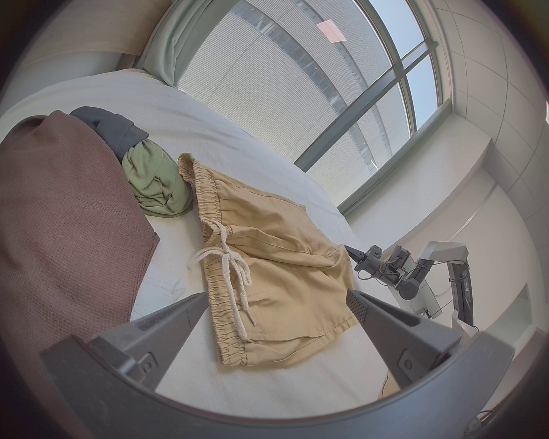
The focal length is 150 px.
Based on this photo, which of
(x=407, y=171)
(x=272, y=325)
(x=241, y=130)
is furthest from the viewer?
(x=407, y=171)

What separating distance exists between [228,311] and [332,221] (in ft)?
2.548

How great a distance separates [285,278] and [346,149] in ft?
5.438

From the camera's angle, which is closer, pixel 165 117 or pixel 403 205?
pixel 165 117

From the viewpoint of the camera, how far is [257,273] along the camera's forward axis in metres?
0.208

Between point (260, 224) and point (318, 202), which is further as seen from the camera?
point (318, 202)

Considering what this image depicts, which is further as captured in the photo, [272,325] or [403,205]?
[403,205]

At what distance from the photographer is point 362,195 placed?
177.1cm

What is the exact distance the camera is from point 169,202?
171 mm

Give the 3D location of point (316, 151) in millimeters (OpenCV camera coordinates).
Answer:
(400, -661, 1316)

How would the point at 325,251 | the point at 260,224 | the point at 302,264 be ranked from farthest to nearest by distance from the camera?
the point at 325,251, the point at 302,264, the point at 260,224

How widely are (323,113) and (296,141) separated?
37.2 centimetres

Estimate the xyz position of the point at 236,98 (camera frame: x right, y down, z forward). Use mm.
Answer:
(-275, -888, 863)

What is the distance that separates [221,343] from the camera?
0.115 metres

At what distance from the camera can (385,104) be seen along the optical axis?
42.22 inches

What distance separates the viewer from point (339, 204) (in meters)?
2.000

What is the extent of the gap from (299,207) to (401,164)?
1.963 meters

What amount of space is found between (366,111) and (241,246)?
1569 millimetres

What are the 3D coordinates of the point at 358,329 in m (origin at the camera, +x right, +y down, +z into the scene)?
(0.221, 0.289, 0.302)

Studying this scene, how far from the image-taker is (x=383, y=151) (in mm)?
1550

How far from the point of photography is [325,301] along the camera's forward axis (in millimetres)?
258

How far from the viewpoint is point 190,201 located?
0.207 meters

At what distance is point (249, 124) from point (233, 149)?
2.467 ft
